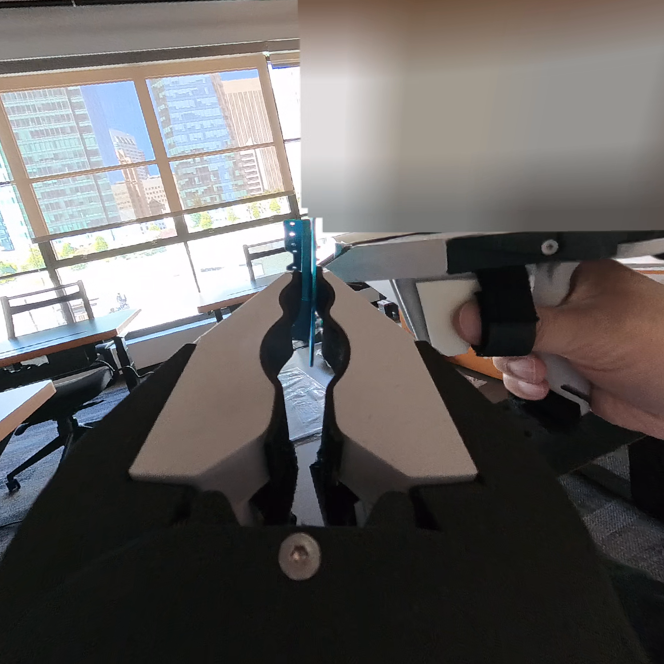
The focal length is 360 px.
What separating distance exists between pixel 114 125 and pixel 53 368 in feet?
9.241

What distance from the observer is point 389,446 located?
7.2cm

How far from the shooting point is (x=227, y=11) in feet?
9.756

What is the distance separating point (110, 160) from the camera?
3.164 meters

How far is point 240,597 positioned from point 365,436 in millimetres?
34

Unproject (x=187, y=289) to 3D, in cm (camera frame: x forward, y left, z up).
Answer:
(367.1, 152.8, 46.0)

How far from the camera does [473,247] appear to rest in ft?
0.477

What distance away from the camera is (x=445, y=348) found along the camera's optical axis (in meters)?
0.173

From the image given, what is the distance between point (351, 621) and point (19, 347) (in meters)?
2.058

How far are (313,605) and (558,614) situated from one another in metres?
0.032

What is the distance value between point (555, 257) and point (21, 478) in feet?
8.928

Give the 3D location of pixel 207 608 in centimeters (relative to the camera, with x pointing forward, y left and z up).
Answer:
(4.7, 1.6, -3.5)

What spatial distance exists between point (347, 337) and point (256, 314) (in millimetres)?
28

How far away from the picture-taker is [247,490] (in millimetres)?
74

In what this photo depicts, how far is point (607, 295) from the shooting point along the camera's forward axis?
15.7cm

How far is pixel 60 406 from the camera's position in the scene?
1722 mm

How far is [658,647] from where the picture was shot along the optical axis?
1.058 feet

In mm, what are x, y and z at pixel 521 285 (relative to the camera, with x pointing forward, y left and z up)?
(155, -79, 20)
